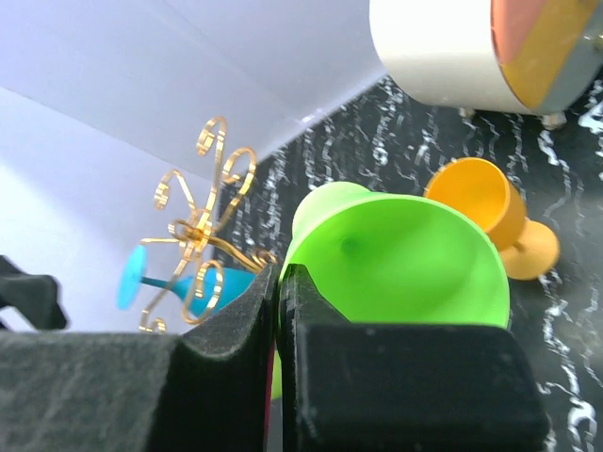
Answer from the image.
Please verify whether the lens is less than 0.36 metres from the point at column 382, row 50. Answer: No
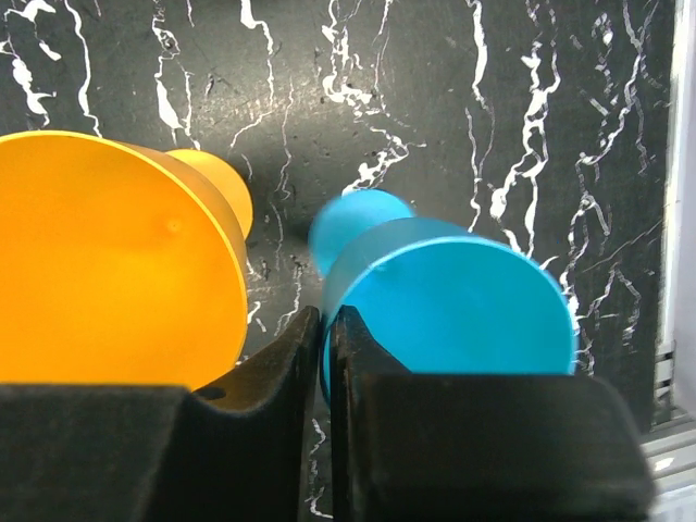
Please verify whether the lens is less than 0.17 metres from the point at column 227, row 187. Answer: No
